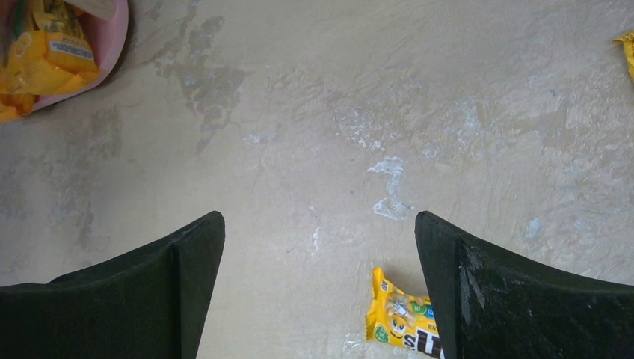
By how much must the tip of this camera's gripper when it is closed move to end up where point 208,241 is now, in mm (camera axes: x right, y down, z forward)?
(-44, 7, -22)

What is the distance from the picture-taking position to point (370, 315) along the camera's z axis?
0.937ft

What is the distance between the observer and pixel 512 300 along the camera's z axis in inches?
2.90

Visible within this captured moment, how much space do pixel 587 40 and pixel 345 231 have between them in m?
0.247

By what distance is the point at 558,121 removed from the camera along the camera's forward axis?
0.247 meters

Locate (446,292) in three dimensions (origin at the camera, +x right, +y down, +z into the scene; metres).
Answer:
(0.043, 0.038, 0.113)

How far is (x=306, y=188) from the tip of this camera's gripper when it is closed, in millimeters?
186

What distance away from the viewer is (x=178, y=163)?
414 mm

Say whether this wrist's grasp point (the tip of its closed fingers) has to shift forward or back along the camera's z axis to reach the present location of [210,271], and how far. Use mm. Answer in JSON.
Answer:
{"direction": "back", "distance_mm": 19}

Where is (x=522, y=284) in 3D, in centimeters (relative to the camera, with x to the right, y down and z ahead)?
(4.3, 2.2, 7.0)

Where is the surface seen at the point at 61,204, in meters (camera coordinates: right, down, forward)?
(-0.423, 0.032, 0.519)

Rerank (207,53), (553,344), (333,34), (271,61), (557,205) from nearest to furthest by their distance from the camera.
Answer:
1. (553,344)
2. (557,205)
3. (333,34)
4. (271,61)
5. (207,53)

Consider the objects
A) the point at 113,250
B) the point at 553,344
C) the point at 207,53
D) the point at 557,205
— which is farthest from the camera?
the point at 113,250

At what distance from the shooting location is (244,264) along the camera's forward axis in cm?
36.2

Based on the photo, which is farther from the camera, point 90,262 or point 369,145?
point 90,262

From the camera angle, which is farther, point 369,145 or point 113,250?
point 113,250

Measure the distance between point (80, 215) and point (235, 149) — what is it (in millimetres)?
312

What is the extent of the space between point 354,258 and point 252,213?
0.126m

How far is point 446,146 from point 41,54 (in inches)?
18.83

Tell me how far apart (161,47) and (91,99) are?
0.533 feet

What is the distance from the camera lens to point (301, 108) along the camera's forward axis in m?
0.343

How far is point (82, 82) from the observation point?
0.428m

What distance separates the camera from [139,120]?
0.451 metres

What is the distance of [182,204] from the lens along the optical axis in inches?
16.03

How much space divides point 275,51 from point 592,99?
295mm

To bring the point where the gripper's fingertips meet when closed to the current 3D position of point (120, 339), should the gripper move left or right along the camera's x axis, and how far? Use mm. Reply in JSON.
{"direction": "left", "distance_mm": 44}

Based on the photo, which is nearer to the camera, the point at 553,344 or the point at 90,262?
the point at 553,344
